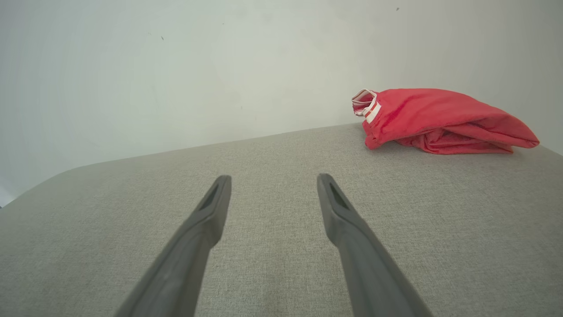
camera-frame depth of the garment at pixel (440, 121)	0.276m
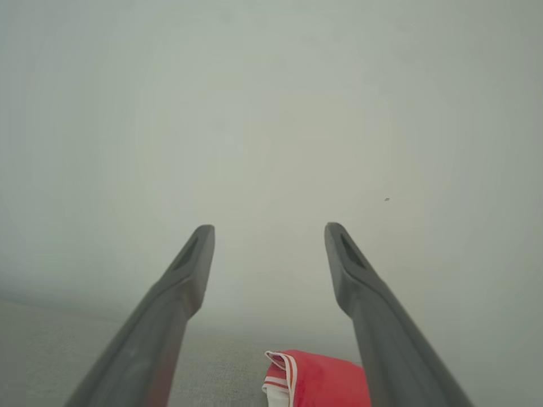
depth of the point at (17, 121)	0.462m
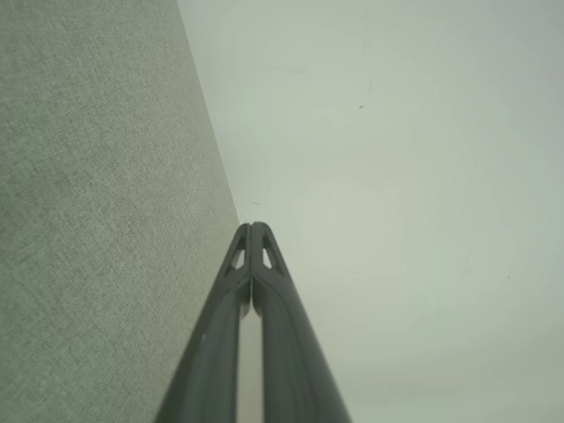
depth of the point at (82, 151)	0.176m
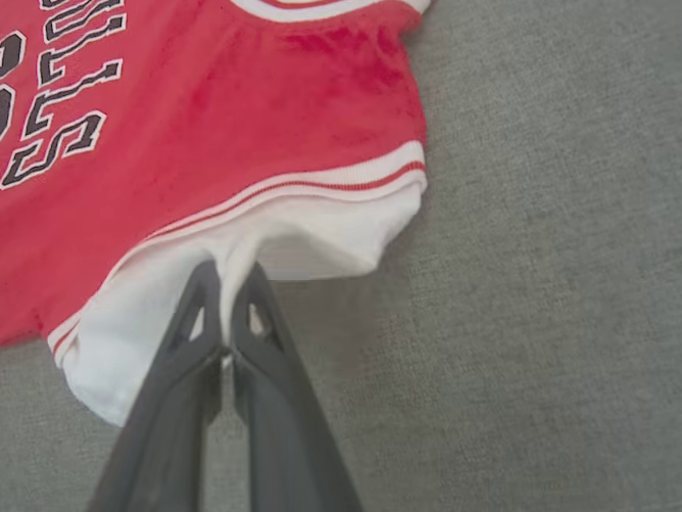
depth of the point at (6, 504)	0.179m
